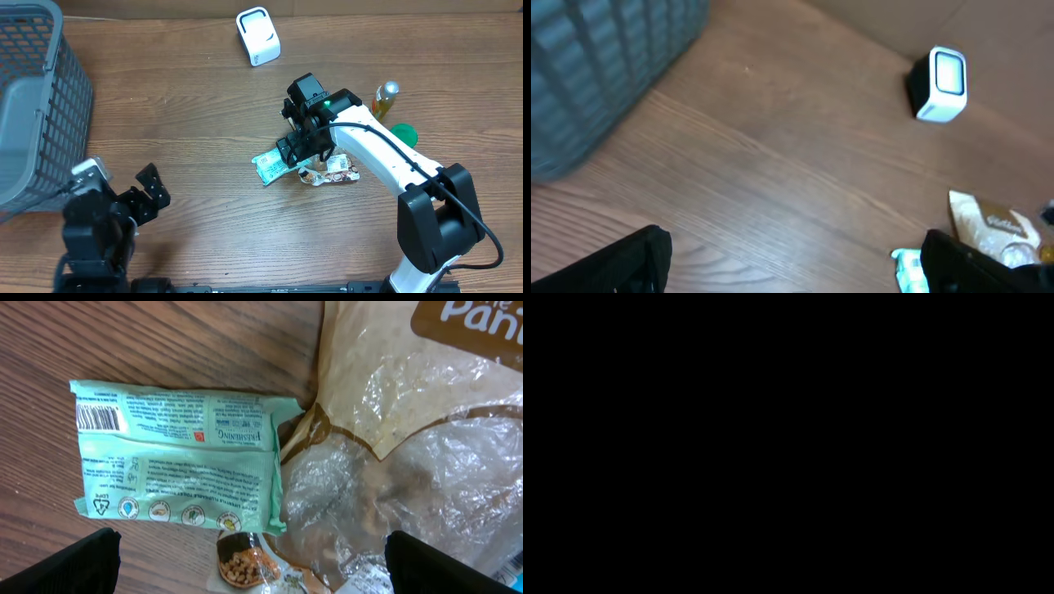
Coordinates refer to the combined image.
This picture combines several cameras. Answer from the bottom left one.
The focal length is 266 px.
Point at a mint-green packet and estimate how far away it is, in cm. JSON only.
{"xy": [176, 456], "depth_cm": 13.4}
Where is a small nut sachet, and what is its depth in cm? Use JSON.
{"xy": [243, 561], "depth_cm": 16.3}
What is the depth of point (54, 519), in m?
0.184
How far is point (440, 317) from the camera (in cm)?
9.7
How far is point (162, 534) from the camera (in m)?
0.180
